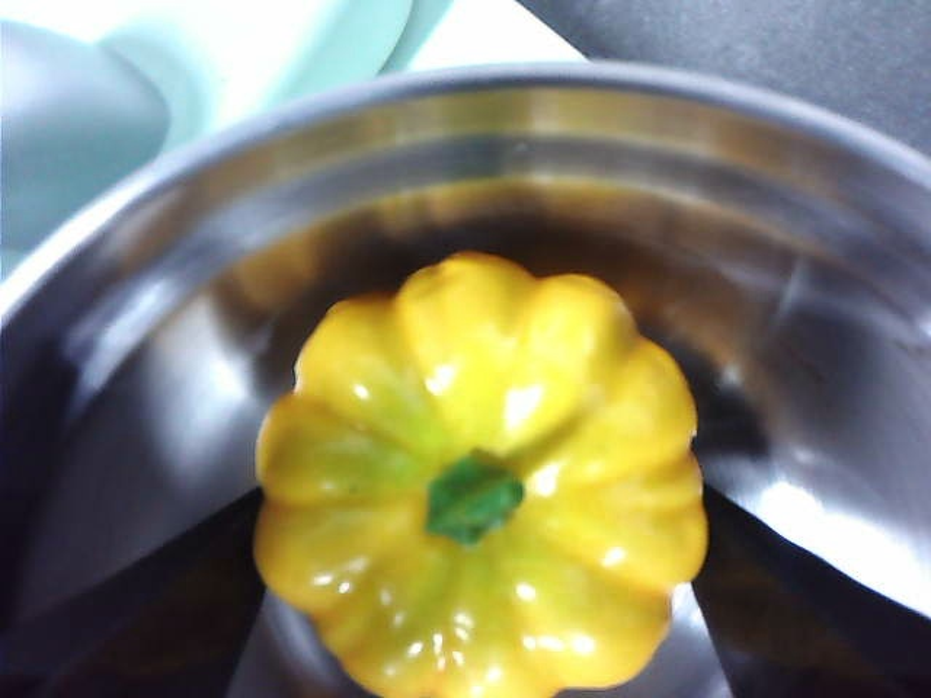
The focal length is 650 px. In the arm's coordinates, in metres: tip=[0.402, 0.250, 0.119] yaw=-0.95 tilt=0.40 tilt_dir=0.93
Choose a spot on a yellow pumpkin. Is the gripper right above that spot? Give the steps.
Yellow pumpkin: pixel (482, 480)
Where the gripper would land: (482, 504)
Offset right in the picture ≈ 0.003 m
Offset up in the picture ≈ 0.009 m
Picture right, in the arm's axes = (cos(yaw), sin(yaw)) = (cos(-0.95), sin(-0.95)) = (0.582, -0.813)
Picture up, in the arm's axes = (-sin(yaw), cos(yaw)) = (0.813, 0.582)
Move = offset right · picture right + offset up · picture up = 0.003 · (0.582, -0.813) + 0.009 · (0.813, 0.582) = (0.009, 0.003) m
Goal = tip + move = (0.402, 0.250) + (0.009, 0.003) = (0.411, 0.253) m
Distance to move = √(0.009² + 0.003²) = 0.009 m
Lined up (within 0.02 m)? 0.009 < 0.02, so yes
